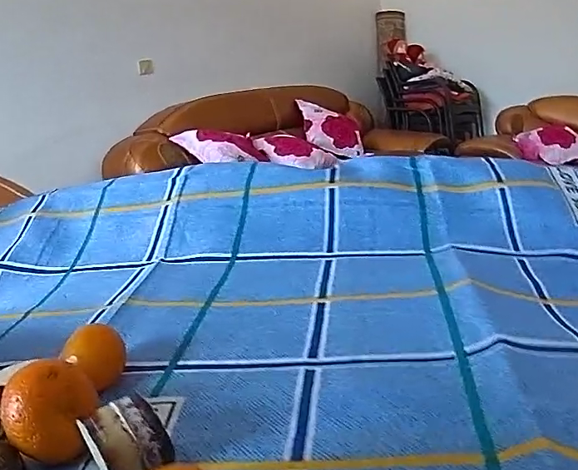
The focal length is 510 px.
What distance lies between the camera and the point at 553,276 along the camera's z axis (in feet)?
1.157

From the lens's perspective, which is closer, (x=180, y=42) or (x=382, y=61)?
(x=180, y=42)

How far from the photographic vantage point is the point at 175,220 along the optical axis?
0.464 meters

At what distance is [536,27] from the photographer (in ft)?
11.735

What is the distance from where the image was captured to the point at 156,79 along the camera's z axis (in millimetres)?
2846

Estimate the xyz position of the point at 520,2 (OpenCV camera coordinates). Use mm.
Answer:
(1859, -2029, 3592)

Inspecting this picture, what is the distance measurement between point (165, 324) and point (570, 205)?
359 millimetres

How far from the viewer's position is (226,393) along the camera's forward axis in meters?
0.240

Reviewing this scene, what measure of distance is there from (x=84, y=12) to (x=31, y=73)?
0.468m

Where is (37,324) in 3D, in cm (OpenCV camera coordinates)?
(-18.7, 5.9, 34.6)

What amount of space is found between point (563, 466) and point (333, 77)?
4.049m

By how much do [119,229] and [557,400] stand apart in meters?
0.402

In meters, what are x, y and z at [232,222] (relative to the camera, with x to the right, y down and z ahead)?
(-0.049, -0.012, 0.452)

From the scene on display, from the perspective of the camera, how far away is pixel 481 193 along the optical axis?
439mm

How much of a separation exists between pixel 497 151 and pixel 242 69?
1.727 metres

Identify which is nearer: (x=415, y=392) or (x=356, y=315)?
(x=415, y=392)

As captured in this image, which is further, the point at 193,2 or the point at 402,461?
the point at 193,2

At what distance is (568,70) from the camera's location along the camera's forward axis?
3.505 meters

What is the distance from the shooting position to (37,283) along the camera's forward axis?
424 millimetres

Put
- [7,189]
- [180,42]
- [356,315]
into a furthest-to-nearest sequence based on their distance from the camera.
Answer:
[180,42] → [7,189] → [356,315]

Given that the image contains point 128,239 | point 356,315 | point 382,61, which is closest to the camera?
point 356,315

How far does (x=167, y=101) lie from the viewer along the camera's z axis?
291.6 cm

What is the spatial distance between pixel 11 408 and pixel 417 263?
0.294 metres
